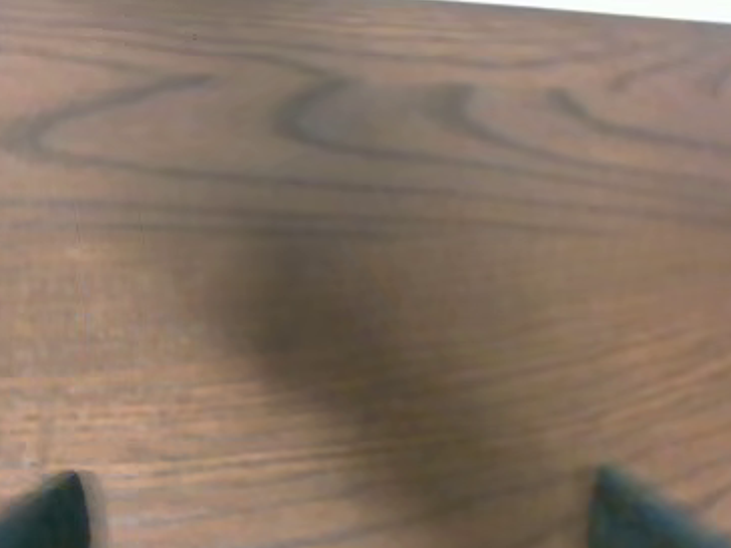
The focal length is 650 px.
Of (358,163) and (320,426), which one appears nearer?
(320,426)

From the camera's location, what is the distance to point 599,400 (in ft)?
1.09

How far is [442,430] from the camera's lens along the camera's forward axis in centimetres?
30.7

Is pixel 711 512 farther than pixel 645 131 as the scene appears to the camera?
No

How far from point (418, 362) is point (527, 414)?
0.06 metres

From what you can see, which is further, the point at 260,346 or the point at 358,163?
the point at 358,163

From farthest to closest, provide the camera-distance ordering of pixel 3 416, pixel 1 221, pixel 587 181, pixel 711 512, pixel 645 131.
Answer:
pixel 645 131
pixel 587 181
pixel 711 512
pixel 1 221
pixel 3 416

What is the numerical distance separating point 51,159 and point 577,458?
0.957 feet

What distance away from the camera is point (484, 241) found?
35.0 cm

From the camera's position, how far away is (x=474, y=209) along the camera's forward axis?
35.6 centimetres

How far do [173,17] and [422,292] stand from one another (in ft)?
0.66

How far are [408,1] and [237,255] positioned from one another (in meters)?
0.20

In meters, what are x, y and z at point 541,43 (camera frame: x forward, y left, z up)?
(0.414, -0.108, 0.143)

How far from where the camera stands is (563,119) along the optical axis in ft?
1.30

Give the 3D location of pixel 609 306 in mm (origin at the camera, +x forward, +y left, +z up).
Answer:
(355, -129, -17)

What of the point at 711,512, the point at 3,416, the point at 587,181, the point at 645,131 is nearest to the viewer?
the point at 3,416

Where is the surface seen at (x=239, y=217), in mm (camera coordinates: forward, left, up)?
(320, 62, 28)

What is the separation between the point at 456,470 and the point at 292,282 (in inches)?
4.60

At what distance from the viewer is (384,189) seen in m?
0.35

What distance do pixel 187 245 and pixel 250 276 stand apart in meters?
0.03

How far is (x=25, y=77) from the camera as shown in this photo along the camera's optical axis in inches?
12.50

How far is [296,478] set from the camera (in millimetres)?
282

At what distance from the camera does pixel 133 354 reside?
0.28 m
